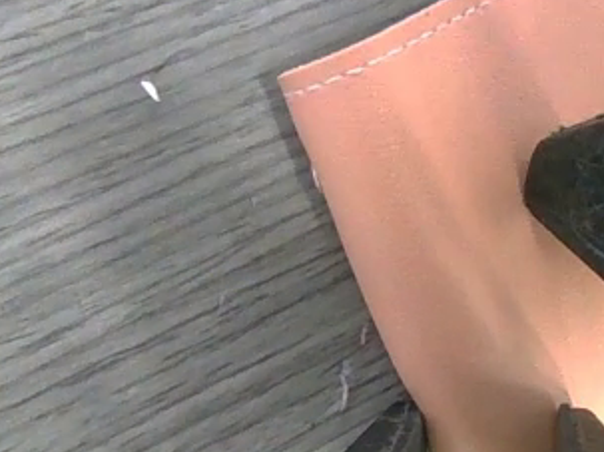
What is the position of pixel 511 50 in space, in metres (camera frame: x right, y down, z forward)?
(0.033, -0.028, 0.134)

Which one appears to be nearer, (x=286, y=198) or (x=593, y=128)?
(x=593, y=128)

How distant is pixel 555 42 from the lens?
13.5 centimetres

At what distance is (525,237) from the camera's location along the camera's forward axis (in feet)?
0.446

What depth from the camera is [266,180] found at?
13.9 centimetres

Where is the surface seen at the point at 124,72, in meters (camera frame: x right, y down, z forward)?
(-0.024, -0.021, 0.133)

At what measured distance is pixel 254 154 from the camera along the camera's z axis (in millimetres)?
138

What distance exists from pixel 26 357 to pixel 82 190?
25 mm

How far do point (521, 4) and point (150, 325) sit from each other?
0.075 metres

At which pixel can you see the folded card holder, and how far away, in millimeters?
(493,182), 134 millimeters

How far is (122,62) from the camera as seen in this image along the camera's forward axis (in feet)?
0.434

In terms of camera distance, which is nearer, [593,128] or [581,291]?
[593,128]

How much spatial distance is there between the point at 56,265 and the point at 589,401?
0.088 m

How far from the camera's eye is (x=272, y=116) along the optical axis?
138mm

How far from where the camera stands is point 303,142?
5.43 inches

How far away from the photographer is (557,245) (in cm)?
13.7

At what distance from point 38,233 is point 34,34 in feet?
0.088
